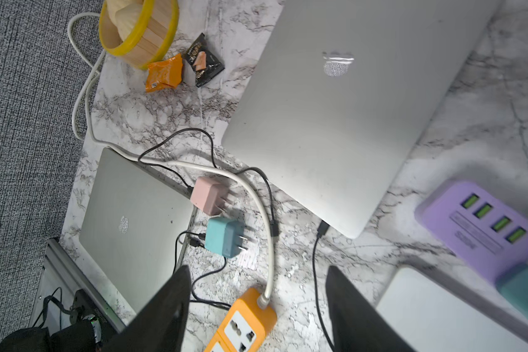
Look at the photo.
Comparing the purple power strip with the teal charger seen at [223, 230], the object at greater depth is the teal charger.
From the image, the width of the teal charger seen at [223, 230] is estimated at 5cm.
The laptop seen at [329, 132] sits 24cm from the camera.
